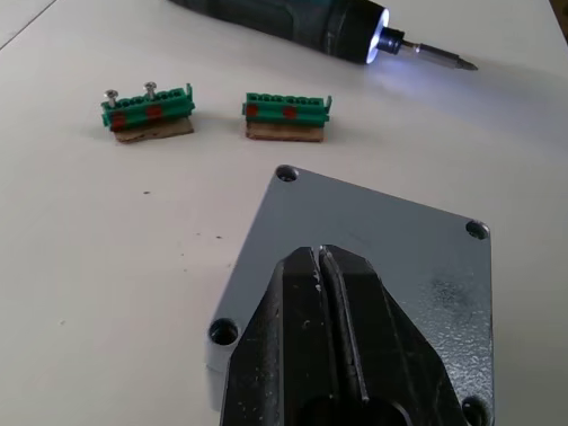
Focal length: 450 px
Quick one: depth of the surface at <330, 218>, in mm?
It's roughly 145 mm from the lens.
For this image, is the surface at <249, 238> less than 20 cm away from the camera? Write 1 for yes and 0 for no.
1
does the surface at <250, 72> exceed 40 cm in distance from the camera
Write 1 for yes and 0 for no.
0
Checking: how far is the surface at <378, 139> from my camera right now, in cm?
About 26.3 cm.
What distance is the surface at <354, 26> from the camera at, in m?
0.284 m from the camera.
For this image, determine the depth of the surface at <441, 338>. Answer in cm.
About 12.2 cm from the camera.
